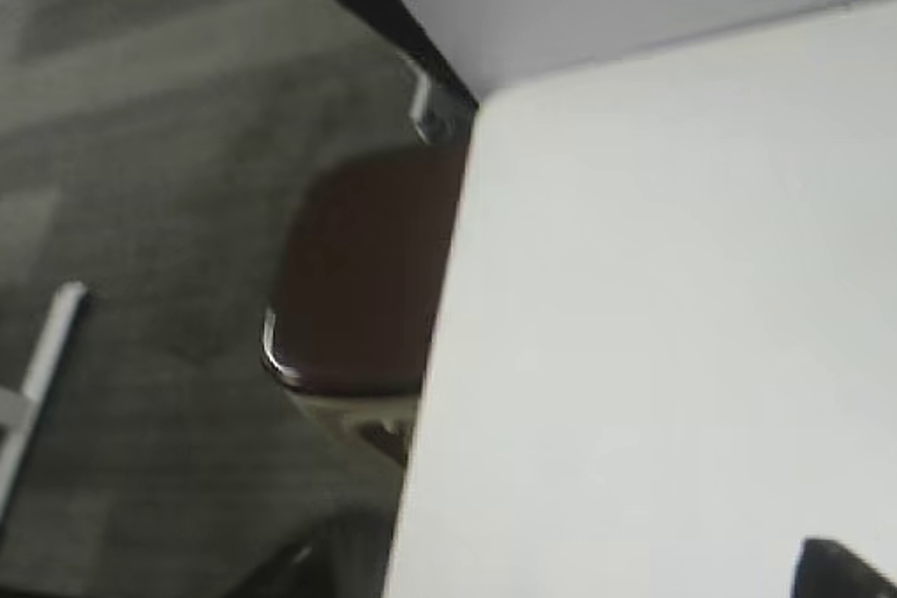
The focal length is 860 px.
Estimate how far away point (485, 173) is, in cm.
54.3
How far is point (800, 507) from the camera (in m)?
0.378
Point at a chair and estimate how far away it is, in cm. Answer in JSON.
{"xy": [355, 293], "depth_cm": 87.3}
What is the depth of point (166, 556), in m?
1.458
